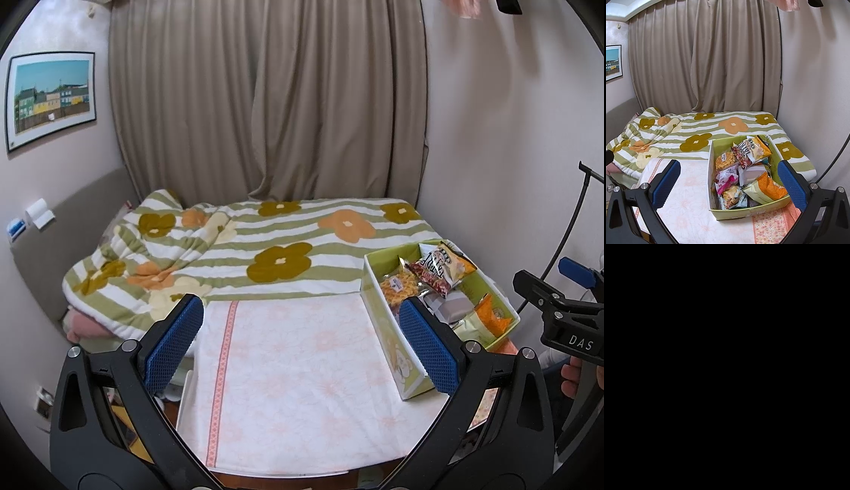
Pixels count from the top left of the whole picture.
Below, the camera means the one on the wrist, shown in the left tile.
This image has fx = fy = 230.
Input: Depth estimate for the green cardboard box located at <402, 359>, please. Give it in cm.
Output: approx. 33.2 cm
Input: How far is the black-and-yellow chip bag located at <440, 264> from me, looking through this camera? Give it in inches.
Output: approx. 16.8 in
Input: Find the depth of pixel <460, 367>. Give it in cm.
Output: approx. 6.1 cm
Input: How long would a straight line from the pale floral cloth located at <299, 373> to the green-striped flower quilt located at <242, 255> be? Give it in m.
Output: approx. 0.737 m
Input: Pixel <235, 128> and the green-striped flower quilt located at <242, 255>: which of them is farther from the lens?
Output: pixel <235, 128>
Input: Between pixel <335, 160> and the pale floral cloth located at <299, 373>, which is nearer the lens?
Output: the pale floral cloth located at <299, 373>
